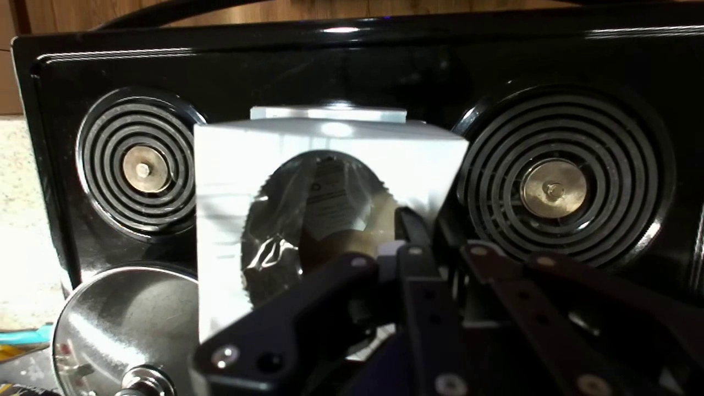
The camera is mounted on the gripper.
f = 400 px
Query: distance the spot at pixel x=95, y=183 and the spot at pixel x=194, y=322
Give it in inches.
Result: approx. 8.0 inches
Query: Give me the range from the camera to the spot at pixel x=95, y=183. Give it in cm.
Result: approx. 47.9 centimeters
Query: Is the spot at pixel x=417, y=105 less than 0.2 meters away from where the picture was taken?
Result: no
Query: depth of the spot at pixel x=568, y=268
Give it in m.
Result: approx. 0.117 meters
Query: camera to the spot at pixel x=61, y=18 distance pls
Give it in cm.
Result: approx. 135.8 centimeters
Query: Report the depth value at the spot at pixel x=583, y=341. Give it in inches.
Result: approx. 3.1 inches
